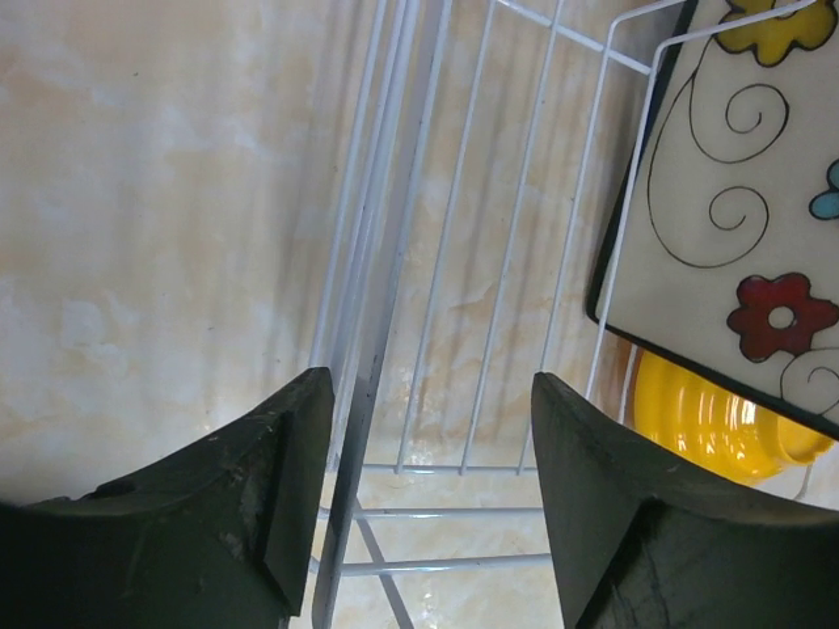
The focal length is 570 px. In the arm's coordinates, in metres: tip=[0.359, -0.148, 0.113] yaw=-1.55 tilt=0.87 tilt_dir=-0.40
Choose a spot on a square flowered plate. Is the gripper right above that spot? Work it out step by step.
Square flowered plate: at (796, 271)
Going straight down, the gripper lands at: (329, 340)
Gap right in the image ≈ 0.167 m
Gap up in the image ≈ 0.029 m
Image right, in the arm's axes = (cos(yaw), sin(yaw)) = (cos(-1.55), sin(-1.55)) = (0.021, -1.000)
Image up, in the arm's axes = (-sin(yaw), cos(yaw)) = (1.000, 0.021)
Move = gap right × image right + gap up × image up = 0.167 × (0.021, -1.000) + 0.029 × (1.000, 0.021) = (0.033, -0.166) m
Goal = tip + move = (0.359, -0.148) + (0.033, -0.166) = (0.392, -0.314) m
Distance to move = √(0.033² + (-0.166)²) = 0.169 m
Lined up (within 0.02 m)? 0.169 ≥ 0.02, so no
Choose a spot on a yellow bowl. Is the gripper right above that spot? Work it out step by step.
Yellow bowl: at (733, 438)
Going straight down, the gripper lands at: (329, 340)
Gap right in the image ≈ 0.200 m
Gap up in the image ≈ -0.058 m
Image right, in the arm's axes = (cos(yaw), sin(yaw)) = (cos(-1.55), sin(-1.55)) = (0.021, -1.000)
Image up, in the arm's axes = (-sin(yaw), cos(yaw)) = (1.000, 0.021)
Move = gap right × image right + gap up × image up = 0.200 × (0.021, -1.000) + (-0.058) × (1.000, 0.021) = (-0.054, -0.201) m
Goal = tip + move = (0.359, -0.148) + (-0.054, -0.201) = (0.305, -0.349) m
Distance to move = √((-0.054)² + (-0.201)²) = 0.208 m
Lined up (within 0.02 m)? 0.208 ≥ 0.02, so no
